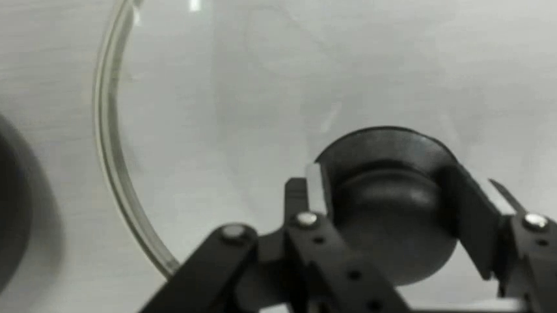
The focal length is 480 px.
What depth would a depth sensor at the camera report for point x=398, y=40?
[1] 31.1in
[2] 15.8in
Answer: [2] 15.8in
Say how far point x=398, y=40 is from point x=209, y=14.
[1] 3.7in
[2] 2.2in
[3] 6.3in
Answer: [3] 6.3in
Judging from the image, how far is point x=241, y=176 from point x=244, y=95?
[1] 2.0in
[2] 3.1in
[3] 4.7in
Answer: [2] 3.1in
